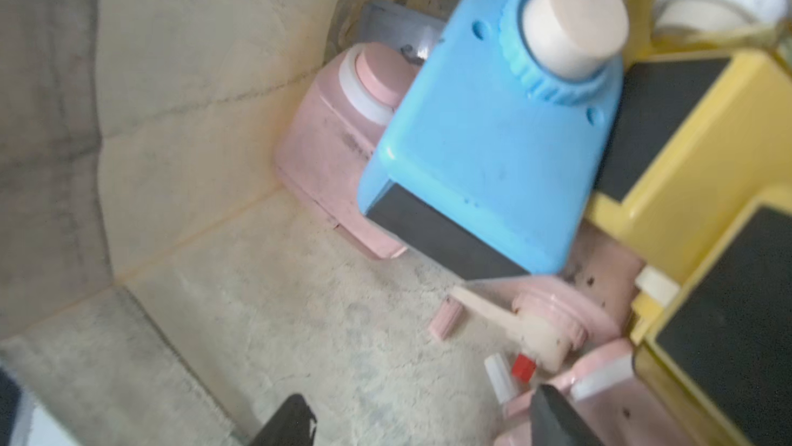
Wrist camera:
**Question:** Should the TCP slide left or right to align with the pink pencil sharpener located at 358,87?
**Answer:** It's left for the pink pencil sharpener located at 358,87.

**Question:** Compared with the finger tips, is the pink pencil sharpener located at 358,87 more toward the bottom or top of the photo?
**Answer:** The pink pencil sharpener located at 358,87 is closer to the top edge than the finger tips.

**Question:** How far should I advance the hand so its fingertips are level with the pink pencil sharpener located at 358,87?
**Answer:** Looks like 4 in.

